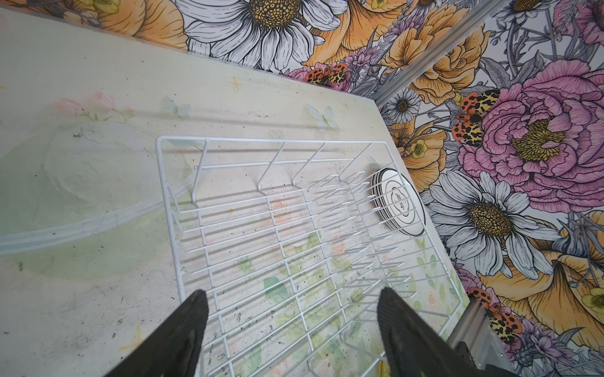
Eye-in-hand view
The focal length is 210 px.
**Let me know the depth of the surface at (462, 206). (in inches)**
The depth is 27.2 inches.

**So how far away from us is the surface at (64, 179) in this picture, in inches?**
Depth: 9.7 inches.

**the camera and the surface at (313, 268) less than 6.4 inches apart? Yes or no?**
no

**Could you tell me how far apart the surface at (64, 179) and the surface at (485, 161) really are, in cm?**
Around 93.1 centimeters.

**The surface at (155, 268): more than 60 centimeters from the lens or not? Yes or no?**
no

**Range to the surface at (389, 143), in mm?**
That's 749 millimeters.

